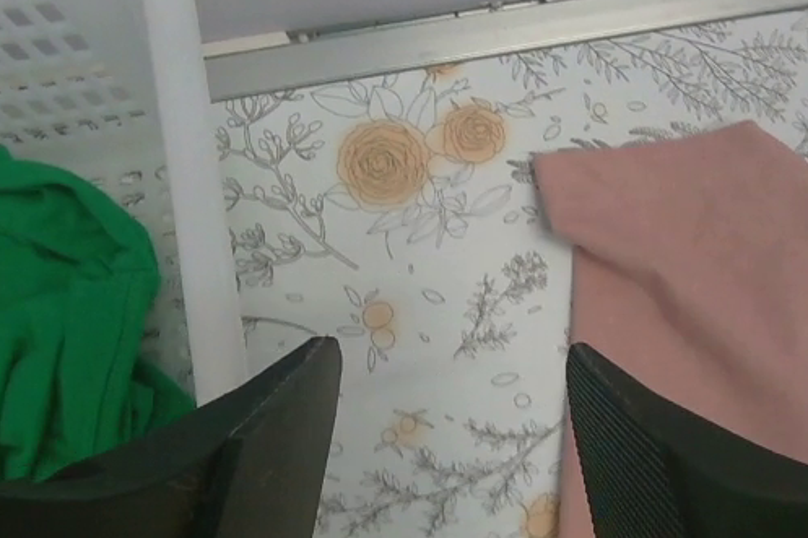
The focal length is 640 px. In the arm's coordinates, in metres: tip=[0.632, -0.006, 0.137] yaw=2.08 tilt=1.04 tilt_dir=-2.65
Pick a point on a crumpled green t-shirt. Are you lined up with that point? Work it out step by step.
Crumpled green t-shirt: pixel (36, 322)
Going straight down, the gripper lands at: (441, 367)
Gap right in the image ≈ -0.148 m
Gap up in the image ≈ 0.013 m
Image right, in the arm's axes = (cos(yaw), sin(yaw)) = (cos(2.08), sin(2.08)) = (-0.487, 0.873)
Image up, in the arm's axes = (-sin(yaw), cos(yaw)) = (-0.873, -0.487)
Move = gap right × image right + gap up × image up = -0.148 × (-0.487, 0.873) + 0.013 × (-0.873, -0.487) = (0.061, -0.136) m
New position = tip + move = (0.632, -0.006) + (0.061, -0.136) = (0.693, -0.142) m
Length of the move = √(0.061² + (-0.136)²) = 0.149 m
Lined up (within 0.02 m)? 0.149 ≥ 0.02, so no
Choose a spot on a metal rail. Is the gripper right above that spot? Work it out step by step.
Metal rail: pixel (597, 18)
Going straight down, the gripper lands at: (441, 367)
Gap right in the image ≈ 0.069 m
Gap up in the image ≈ 0.157 m
Image right, in the arm's axes = (cos(yaw), sin(yaw)) = (cos(2.08), sin(2.08)) = (-0.487, 0.873)
Image up, in the arm's axes = (-sin(yaw), cos(yaw)) = (-0.873, -0.487)
Move = gap right × image right + gap up × image up = 0.069 × (-0.487, 0.873) + 0.157 × (-0.873, -0.487) = (-0.171, -0.016) m
New position = tip + move = (0.632, -0.006) + (-0.171, -0.016) = (0.461, -0.022) m
Length of the move = √((-0.171)² + (-0.016)²) = 0.172 m
Lined up (within 0.02 m)? 0.172 ≥ 0.02, so no
